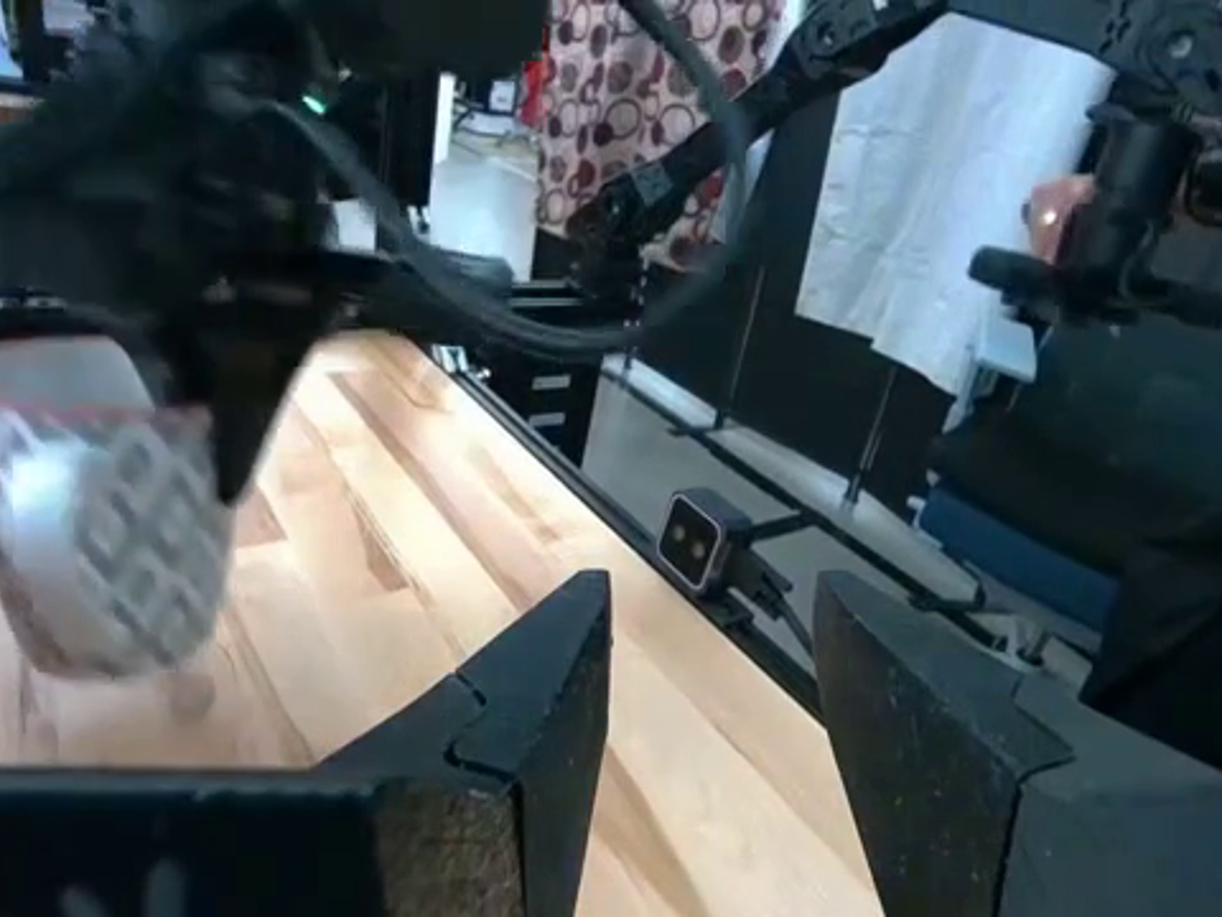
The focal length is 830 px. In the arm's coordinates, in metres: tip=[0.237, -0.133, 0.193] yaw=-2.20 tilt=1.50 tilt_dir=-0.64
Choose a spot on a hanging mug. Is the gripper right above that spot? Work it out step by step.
Hanging mug: pixel (85, 533)
Where the gripper would land: below the image
Error right in the image ~ -0.167 m
Error up in the image ~ 0.122 m
Image right, in the arm's axes = (cos(yaw), sin(yaw)) = (cos(-2.20), sin(-2.20)) = (-0.589, -0.808)
Image up, in the arm's axes = (-sin(yaw), cos(yaw)) = (0.808, -0.589)
Move = error right * image right + error up * image up = -0.167 * (-0.589, -0.808) + 0.122 * (0.808, -0.589) = (0.197, 0.063) m
Target = tip + move = (0.237, -0.133) + (0.197, 0.063) = (0.434, -0.070) m
Length of the move = sqrt(0.197**2 + 0.063**2) = 0.207 m
Lined up (within 0.02 m)? 0.207 >= 0.02, so no
